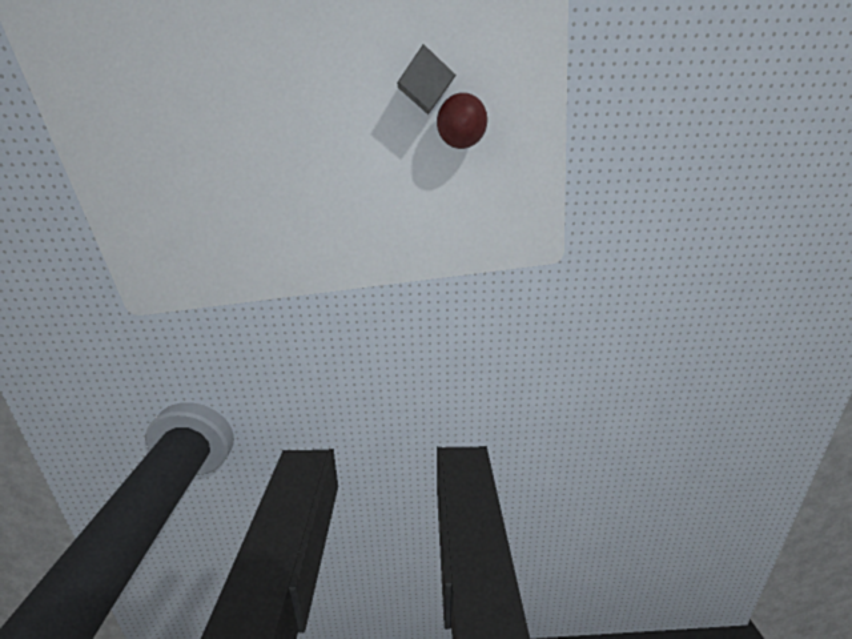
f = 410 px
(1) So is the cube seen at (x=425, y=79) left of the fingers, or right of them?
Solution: right
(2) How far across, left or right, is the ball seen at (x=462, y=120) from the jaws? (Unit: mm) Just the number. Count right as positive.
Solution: +45
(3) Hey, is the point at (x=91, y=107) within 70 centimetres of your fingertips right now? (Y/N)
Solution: Y.
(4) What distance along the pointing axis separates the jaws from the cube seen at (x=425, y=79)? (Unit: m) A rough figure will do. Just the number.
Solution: 0.28
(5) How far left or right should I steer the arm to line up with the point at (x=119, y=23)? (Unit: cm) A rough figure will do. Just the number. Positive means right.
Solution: -23
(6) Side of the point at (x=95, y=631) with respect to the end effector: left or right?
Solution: left
